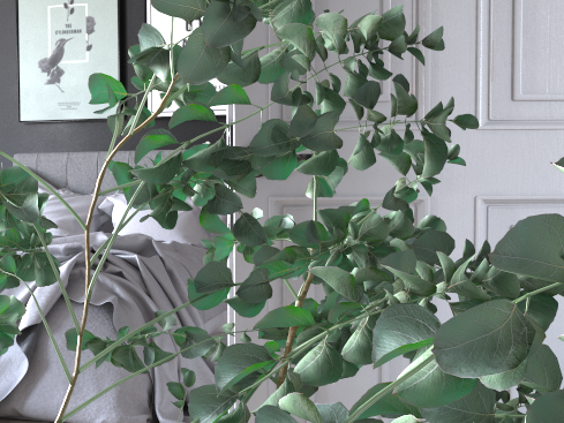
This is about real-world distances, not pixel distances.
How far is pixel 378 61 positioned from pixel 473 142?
72.1 inches

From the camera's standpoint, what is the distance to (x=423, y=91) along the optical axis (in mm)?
2459

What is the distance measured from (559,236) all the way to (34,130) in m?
7.24

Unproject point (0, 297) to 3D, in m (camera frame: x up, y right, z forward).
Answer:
(-0.08, -0.28, 0.99)

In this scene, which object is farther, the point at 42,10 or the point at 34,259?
the point at 42,10

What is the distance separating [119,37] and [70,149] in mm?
857

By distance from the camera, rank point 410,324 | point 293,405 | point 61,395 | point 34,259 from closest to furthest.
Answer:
point 410,324 → point 293,405 → point 34,259 → point 61,395

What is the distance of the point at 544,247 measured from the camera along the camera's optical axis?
13.4 inches

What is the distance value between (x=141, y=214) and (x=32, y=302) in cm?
214

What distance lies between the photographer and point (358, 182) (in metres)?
2.45

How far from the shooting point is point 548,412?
15.5 inches

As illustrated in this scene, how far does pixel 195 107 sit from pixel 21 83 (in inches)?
272

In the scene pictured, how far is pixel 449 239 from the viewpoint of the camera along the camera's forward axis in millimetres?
691

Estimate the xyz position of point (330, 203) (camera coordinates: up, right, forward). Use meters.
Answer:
(0.02, 0.12, 2.46)

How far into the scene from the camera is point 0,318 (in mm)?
938

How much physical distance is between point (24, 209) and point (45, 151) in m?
6.74

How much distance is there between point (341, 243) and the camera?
805mm

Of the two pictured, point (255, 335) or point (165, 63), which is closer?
point (165, 63)

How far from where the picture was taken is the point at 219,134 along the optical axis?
6.98 metres

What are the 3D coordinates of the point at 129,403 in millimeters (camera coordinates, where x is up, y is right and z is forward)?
(-762, -602, 3988)

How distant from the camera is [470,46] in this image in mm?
2458

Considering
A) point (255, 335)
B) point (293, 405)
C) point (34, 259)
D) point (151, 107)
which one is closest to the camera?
point (293, 405)
